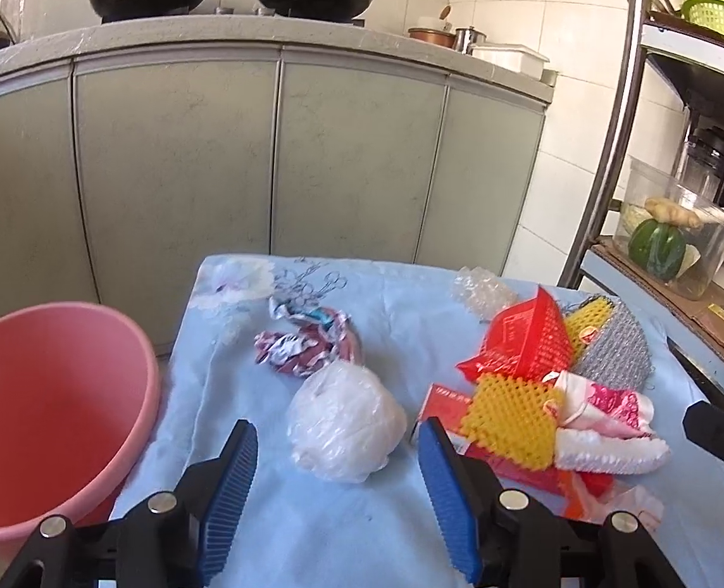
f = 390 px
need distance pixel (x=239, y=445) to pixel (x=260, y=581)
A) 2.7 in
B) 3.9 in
B
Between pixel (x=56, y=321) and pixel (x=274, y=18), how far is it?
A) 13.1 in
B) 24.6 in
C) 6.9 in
B
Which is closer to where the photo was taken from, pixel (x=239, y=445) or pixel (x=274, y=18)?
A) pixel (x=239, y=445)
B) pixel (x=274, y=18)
A
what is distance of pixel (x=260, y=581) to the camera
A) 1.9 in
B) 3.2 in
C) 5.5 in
C
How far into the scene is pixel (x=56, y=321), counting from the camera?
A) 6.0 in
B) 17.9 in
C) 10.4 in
C
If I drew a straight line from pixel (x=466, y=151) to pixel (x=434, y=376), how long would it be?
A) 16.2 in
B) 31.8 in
B
